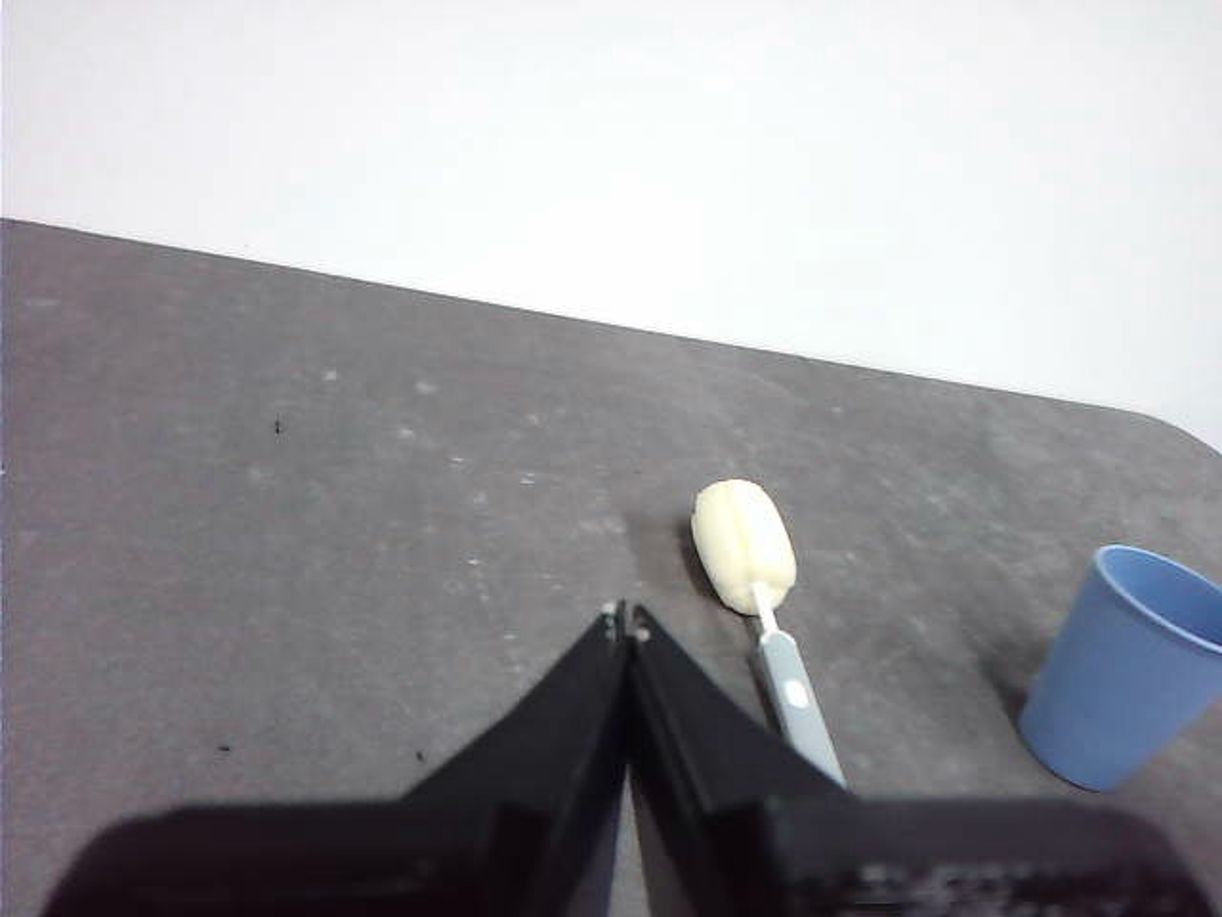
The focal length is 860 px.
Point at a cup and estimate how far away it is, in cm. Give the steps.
Position in the image: (1127, 665)
Edges: (1078, 785), (1186, 567)
Span in pixels = √((1186 - 1078)² + (785 - 567)²) = 243 px
Actual span ≈ 12.7 cm
Distance = focal length · actual span / span in pixels = 860 · 12.7 / 243 = 44.9 cm
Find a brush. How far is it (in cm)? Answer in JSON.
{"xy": [749, 554], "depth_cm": 48.0}
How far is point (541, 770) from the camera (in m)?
0.084
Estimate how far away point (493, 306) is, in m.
0.816
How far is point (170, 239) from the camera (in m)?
0.728
